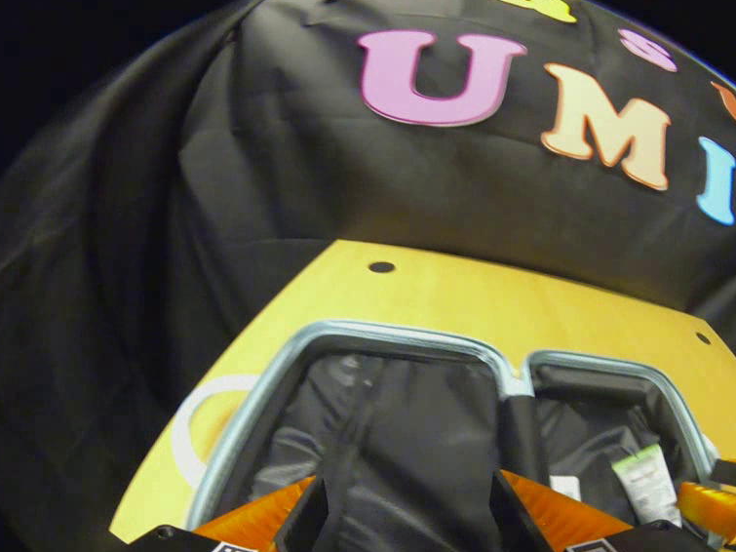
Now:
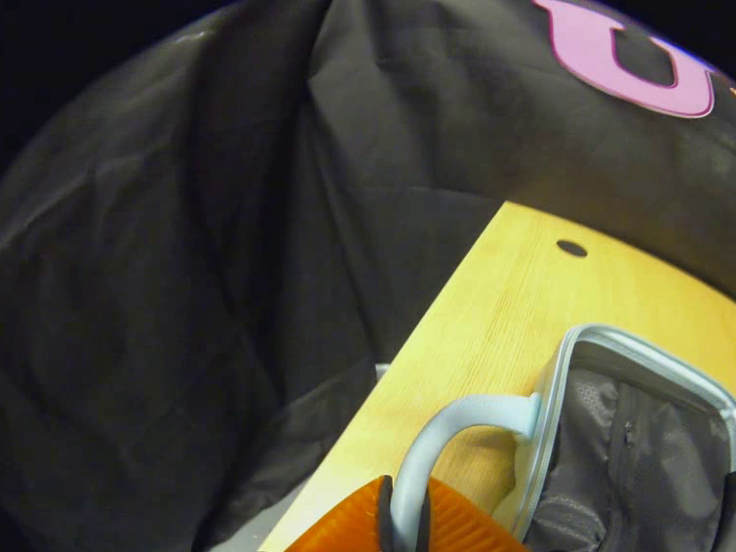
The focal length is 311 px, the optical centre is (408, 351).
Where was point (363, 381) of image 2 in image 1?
hidden
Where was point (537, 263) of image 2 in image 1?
[343, 285]
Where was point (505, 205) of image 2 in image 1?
[336, 243]
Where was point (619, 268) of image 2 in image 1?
[424, 275]
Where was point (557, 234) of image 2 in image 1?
[372, 258]
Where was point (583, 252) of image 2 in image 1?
[391, 268]
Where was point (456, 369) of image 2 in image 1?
[257, 363]
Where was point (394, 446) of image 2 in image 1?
[212, 410]
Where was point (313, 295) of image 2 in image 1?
[195, 339]
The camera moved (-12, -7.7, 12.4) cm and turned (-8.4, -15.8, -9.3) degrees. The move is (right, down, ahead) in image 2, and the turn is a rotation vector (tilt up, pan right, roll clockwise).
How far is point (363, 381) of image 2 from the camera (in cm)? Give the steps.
Same point in image 1: hidden, so can't triangulate
Depth ≈ 88.9 cm
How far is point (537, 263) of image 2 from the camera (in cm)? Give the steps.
Same point in image 1: (343, 285)
Lens distortion: too large to triangulate
Depth ≈ 38.4 cm
